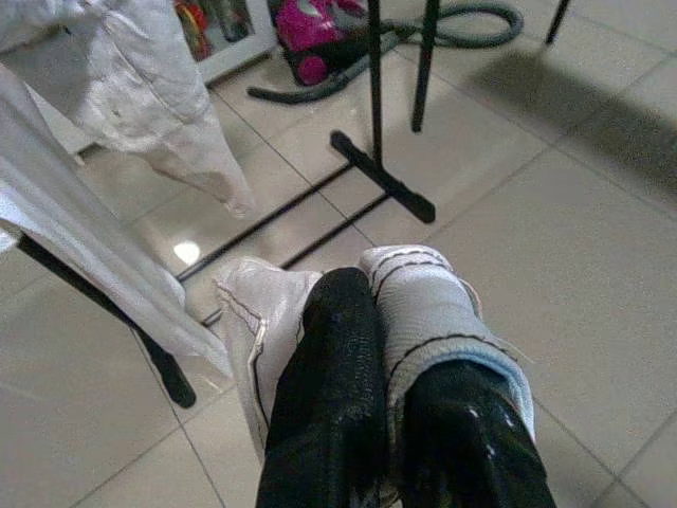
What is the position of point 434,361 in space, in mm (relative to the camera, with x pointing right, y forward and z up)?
(13, 61, -15)

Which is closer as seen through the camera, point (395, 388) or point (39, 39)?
point (395, 388)

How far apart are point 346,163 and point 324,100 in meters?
0.240

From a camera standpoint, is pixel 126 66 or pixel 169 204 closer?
pixel 126 66

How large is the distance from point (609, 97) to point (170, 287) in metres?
1.117

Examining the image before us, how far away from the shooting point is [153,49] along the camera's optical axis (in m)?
0.435

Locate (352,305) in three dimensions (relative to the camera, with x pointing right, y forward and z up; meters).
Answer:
(0.002, 0.073, -0.009)

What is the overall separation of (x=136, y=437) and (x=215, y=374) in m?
0.174

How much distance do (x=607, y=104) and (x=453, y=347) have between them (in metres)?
1.247

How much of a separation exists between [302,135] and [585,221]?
69.3 centimetres

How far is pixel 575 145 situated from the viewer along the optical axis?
3.295 ft

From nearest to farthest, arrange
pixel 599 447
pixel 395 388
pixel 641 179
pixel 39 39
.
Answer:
pixel 395 388, pixel 39 39, pixel 599 447, pixel 641 179

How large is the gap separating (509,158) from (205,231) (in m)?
0.730

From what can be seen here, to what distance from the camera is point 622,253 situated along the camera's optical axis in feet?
2.844

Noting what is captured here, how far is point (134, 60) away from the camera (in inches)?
17.28

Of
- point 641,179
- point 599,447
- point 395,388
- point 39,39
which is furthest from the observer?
point 641,179

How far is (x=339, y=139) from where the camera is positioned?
3.435ft

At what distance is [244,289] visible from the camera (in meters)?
0.126

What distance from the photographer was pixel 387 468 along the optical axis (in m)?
0.062

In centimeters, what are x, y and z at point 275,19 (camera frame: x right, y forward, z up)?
(-18.5, 119.1, 65.7)

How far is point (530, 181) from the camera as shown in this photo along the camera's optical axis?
38.12 inches

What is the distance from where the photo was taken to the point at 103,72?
17.48 inches

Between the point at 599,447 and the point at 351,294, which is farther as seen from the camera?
the point at 599,447
